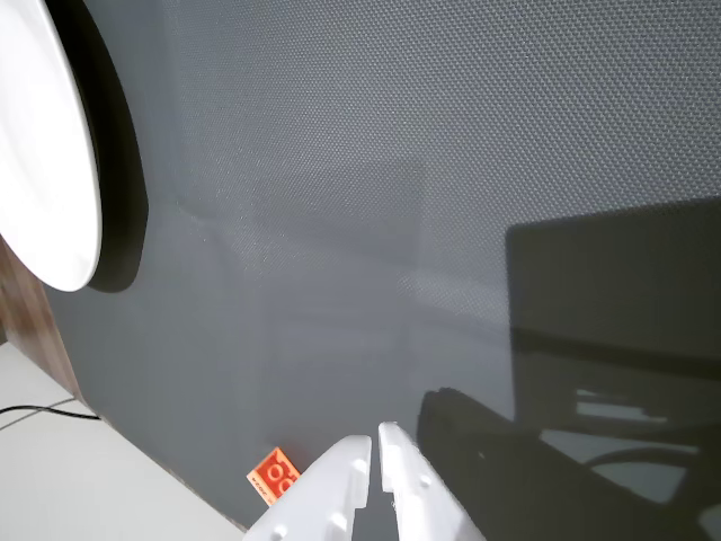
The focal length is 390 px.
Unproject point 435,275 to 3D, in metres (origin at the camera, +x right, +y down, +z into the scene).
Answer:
(0.031, -0.006, 0.113)

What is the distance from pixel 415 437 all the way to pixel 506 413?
0.123 ft

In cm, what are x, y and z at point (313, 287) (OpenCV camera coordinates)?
(-0.6, -0.3, 14.5)

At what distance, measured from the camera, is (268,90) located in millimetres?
125

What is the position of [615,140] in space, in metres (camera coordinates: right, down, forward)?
(0.057, -0.031, 0.078)

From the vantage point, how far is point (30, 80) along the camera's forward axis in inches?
7.89

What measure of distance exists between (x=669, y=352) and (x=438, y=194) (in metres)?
0.06

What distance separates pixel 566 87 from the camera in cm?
8.0

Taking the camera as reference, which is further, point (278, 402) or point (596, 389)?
point (278, 402)

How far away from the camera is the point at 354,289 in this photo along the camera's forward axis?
13.3cm

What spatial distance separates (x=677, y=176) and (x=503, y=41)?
44mm

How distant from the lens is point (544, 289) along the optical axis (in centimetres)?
9.7

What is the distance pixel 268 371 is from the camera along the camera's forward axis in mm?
182

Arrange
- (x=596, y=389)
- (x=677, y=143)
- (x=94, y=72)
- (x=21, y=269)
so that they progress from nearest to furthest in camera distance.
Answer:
(x=677, y=143) < (x=596, y=389) < (x=94, y=72) < (x=21, y=269)

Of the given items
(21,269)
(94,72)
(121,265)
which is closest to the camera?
(94,72)

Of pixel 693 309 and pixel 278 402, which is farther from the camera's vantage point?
pixel 278 402

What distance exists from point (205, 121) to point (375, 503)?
172 millimetres

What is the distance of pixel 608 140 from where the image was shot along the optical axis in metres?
0.08

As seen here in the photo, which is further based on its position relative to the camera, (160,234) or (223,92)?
(160,234)

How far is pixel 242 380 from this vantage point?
199 millimetres

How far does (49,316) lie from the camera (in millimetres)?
365

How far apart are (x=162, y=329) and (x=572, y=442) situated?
209 mm

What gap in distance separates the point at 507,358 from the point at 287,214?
0.09m
